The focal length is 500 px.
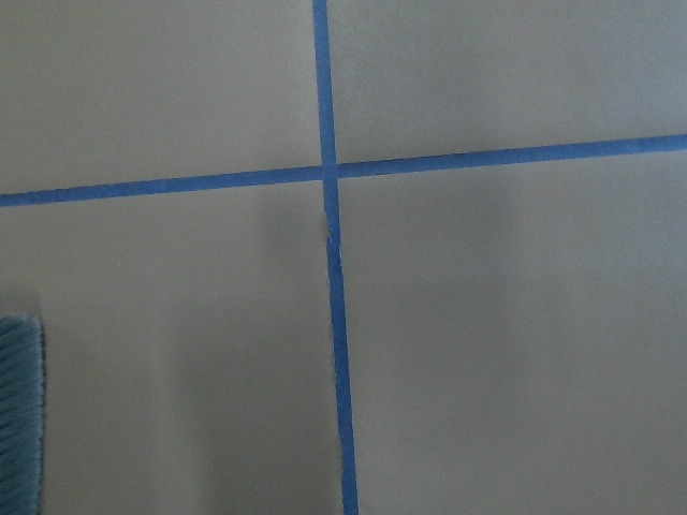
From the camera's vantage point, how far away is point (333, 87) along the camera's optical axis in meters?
0.347

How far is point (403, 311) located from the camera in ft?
1.092

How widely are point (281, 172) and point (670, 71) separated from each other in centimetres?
27.0

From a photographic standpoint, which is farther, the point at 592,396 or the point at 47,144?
the point at 47,144

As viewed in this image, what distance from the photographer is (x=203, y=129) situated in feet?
1.154

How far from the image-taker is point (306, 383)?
335 mm

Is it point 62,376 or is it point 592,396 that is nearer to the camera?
point 592,396

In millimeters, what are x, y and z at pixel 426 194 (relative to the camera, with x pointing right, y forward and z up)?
(56, 337, 42)

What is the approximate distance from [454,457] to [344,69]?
0.897ft

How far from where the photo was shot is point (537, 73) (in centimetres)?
33.7

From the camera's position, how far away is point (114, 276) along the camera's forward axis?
0.350m

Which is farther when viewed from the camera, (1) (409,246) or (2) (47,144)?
(2) (47,144)

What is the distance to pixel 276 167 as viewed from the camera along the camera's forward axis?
346mm

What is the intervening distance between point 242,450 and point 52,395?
140mm

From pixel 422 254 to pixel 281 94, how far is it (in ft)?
0.489

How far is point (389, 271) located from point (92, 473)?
0.247 m

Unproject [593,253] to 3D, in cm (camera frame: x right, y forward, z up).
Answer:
(16.3, 32.6, 0.1)

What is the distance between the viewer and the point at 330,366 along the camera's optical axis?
33.4cm

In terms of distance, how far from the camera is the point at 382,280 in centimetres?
33.5

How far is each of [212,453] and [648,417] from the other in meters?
0.287

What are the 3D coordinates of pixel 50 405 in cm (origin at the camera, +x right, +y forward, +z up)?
(-20.6, 34.7, -10.5)
